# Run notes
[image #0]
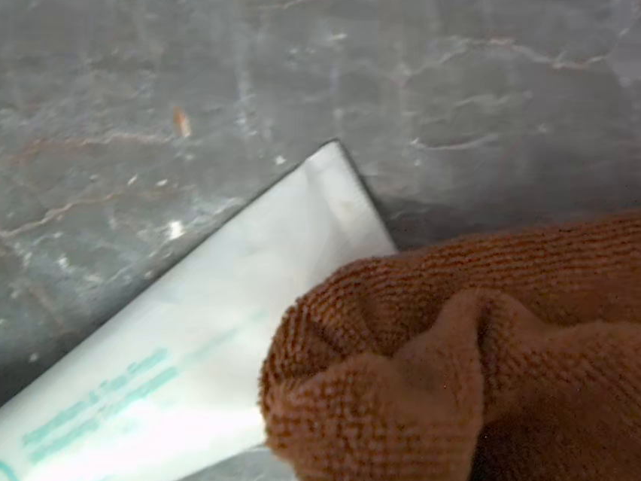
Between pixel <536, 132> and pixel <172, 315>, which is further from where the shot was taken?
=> pixel <172, 315>
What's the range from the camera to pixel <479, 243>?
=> approx. 0.102 m
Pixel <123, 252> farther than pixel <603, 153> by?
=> approx. 0.041 m
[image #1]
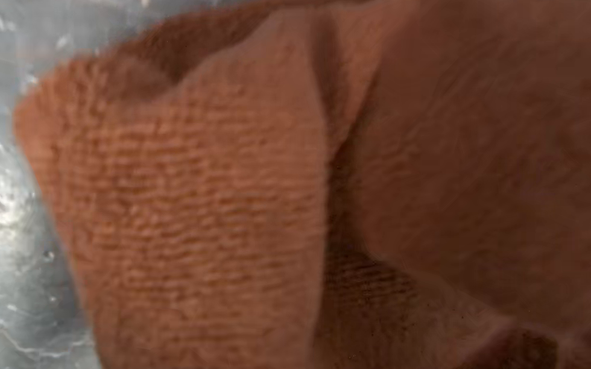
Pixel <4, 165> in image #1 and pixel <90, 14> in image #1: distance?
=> approx. 0.036 m
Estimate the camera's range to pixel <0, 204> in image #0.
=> approx. 0.141 m
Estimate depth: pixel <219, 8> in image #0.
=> approx. 0.108 m
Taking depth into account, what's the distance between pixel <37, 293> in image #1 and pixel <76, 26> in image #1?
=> approx. 0.059 m
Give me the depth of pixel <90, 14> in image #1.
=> approx. 0.076 m
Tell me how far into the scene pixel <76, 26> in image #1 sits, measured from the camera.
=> approx. 0.075 m
